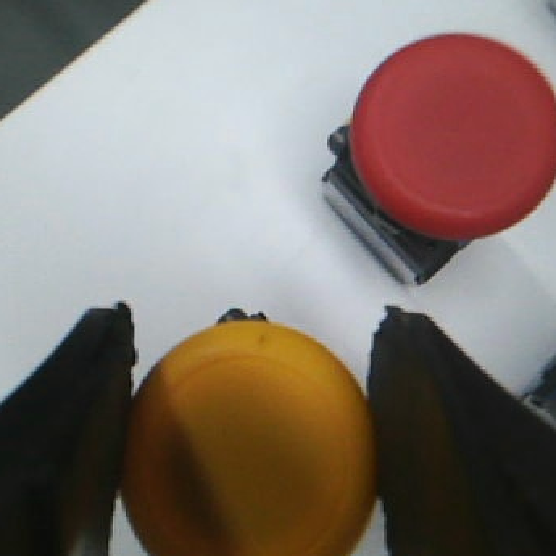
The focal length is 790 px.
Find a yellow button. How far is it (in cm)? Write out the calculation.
Location: (247, 489)
Opposite edges: (124, 461), (373, 461)
Apparent size = 373 - 124 = 249 px
Physical size: about 3.4 cm
Distance from the camera = focal length * physical size / apparent size = 790 * 3.4 / 249 = 10.8 cm
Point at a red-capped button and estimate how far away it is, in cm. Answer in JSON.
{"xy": [463, 182], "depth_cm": 16.8}
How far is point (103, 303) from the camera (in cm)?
23.4
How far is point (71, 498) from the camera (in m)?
0.084
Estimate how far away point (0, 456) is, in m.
0.077
